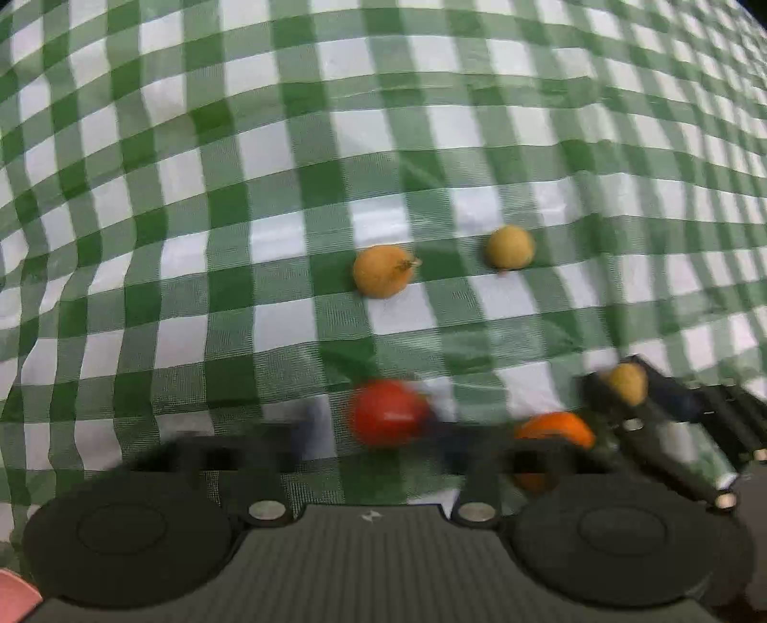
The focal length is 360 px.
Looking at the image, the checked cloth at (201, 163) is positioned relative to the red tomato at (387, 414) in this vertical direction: up.
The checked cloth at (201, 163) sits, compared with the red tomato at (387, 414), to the left in the photo.
